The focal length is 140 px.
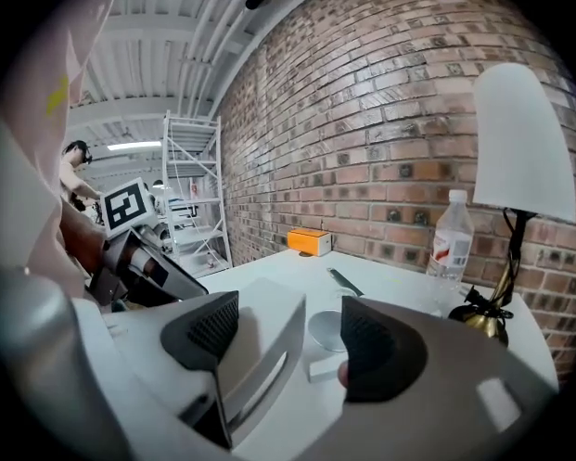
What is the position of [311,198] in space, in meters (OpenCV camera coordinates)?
(0.099, -0.135, 0.585)

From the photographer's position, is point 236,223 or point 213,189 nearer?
point 236,223

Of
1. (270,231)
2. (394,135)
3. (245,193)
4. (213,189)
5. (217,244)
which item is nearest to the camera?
(394,135)

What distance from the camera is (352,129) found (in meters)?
0.384

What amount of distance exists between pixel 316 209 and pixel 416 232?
36.7cm

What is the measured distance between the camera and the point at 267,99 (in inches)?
26.33

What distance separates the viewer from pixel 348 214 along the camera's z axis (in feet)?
1.535

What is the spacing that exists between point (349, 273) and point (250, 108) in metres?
1.207

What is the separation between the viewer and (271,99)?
645 millimetres

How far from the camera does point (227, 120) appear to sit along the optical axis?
1186 mm

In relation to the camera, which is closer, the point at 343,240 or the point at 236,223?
the point at 343,240

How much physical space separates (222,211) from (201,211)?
1.406m

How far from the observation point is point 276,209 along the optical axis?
0.782 meters

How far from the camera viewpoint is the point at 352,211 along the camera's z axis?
0.456 meters

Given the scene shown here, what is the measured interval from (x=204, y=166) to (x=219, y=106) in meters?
0.994

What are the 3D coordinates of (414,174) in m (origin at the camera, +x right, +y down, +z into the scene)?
(0.340, -0.149, 0.287)

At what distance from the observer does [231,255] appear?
168.0 cm
